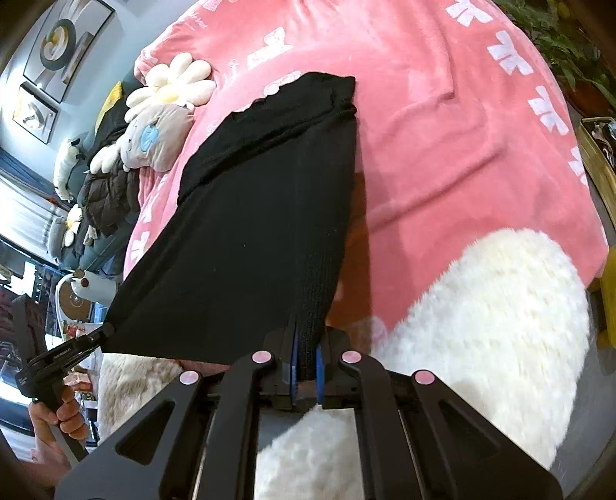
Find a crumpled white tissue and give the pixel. This photo doesn't show any crumpled white tissue.
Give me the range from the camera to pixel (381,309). 0.228 metres or so.
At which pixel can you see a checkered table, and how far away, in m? I can't spot any checkered table.
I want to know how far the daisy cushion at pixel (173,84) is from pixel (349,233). It's about 1.246 metres.
